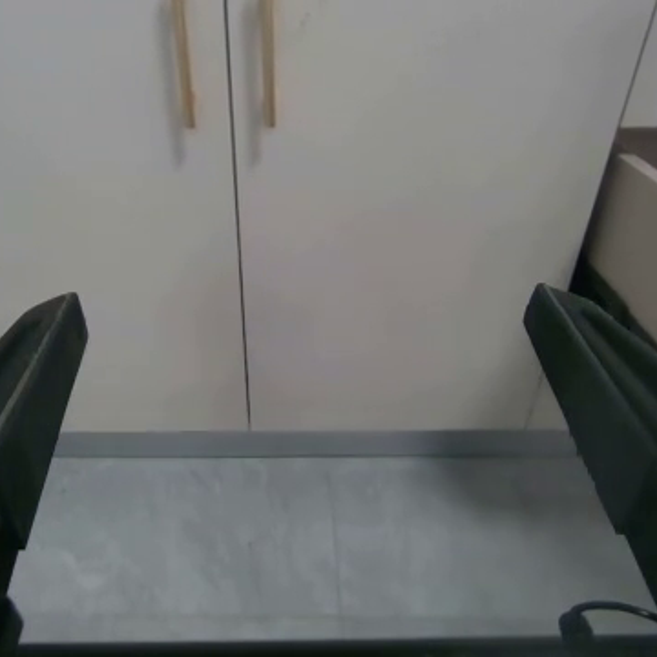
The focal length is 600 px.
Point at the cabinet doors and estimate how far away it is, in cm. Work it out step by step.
Position in the image: (413, 201)
Opposite edges: (239, 215), (588, 215)
Size in pixels = 588 − 239 = 349 px
Physical size ≈ 40.4 cm
Depth = focal length × physical size / size in pixels = 600 × 40.4 / 349 = 69.5 cm
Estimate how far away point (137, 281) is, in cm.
73.9
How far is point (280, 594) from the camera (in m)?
0.823
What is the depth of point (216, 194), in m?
0.671
